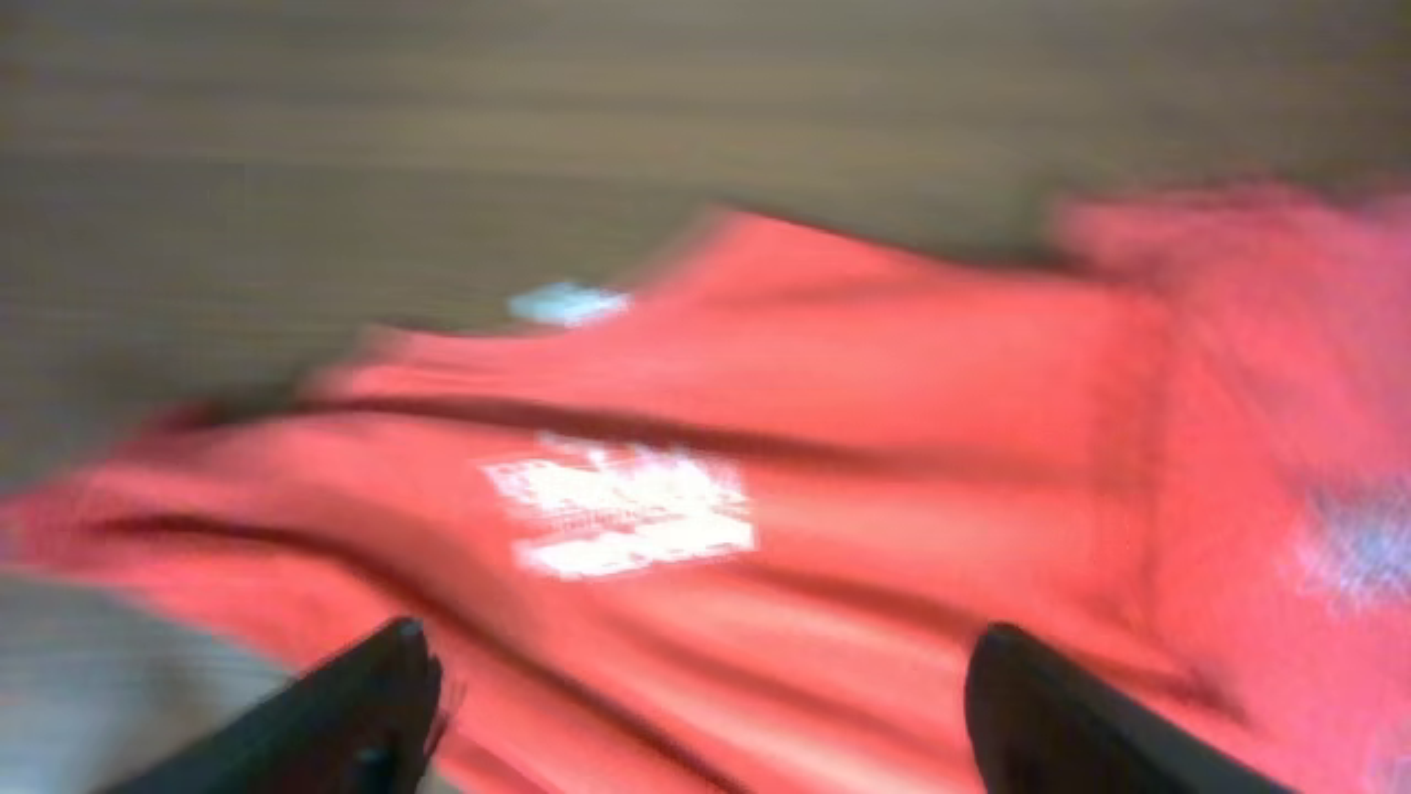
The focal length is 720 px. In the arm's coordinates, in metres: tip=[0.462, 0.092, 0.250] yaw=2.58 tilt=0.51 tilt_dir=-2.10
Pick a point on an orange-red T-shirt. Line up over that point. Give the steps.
Orange-red T-shirt: pixel (728, 508)
Spot straight below the gripper: (709, 509)
Error right in the picture ≈ 0.009 m
Error up in the picture ≈ 0.001 m
Picture right, in the arm's axes = (cos(yaw), sin(yaw)) = (cos(2.58), sin(2.58)) = (-0.846, 0.533)
Picture up, in the arm's axes = (-sin(yaw), cos(yaw)) = (-0.533, -0.846)
Move = error right * picture right + error up * picture up = 0.009 * (-0.846, 0.533) + 0.001 * (-0.533, -0.846) = (-0.008, 0.004) m
New position = tip + move = (0.462, 0.092) + (-0.008, 0.004) = (0.454, 0.096) m
Length of the move = sqrt((-0.008)^2 + 0.004^2) = 0.009 m
Already lined up (within 0.02 m)? 0.009 < 0.02, so yes
